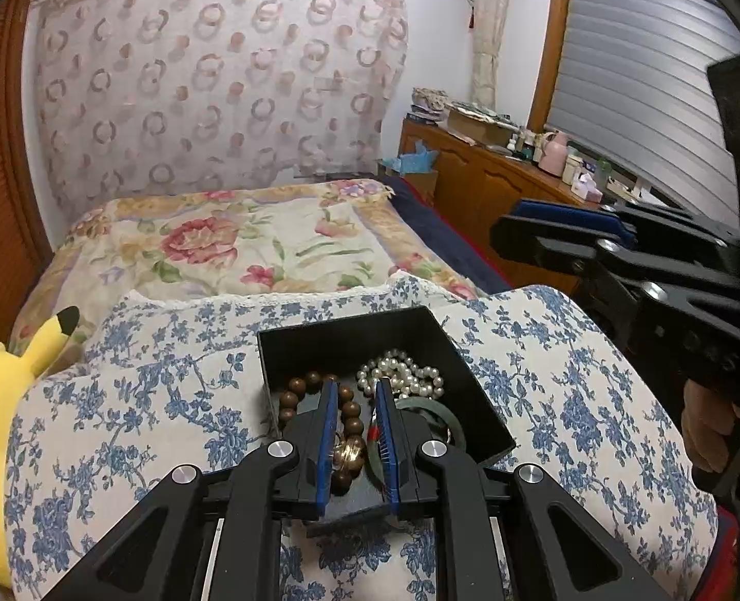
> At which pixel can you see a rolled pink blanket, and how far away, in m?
not in view
> Could you check which is nearer to the camera, the blue-flowered cloth at pixel x=153, y=387 or the spot at pixel x=388, y=86?
blue-flowered cloth at pixel x=153, y=387
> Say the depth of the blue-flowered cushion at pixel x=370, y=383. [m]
not in view
> Give me the depth of the spot at pixel x=220, y=128. [m]
1.48
